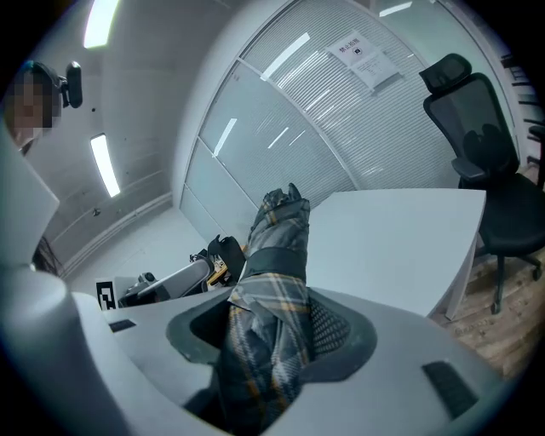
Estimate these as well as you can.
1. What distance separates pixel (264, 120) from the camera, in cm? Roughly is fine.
Pixel (264, 120) has a depth from the camera of 100 centimetres.
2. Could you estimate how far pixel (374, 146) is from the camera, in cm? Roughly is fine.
Pixel (374, 146) appears at a camera distance of 74 centimetres.
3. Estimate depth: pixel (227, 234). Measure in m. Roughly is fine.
From where the picture was taken, pixel (227, 234) is about 2.20 metres away.
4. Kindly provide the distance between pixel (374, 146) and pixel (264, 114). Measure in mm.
The 3D distance between pixel (374, 146) and pixel (264, 114) comes to 959 millimetres.
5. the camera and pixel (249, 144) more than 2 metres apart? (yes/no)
no
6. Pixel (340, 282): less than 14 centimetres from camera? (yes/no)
no
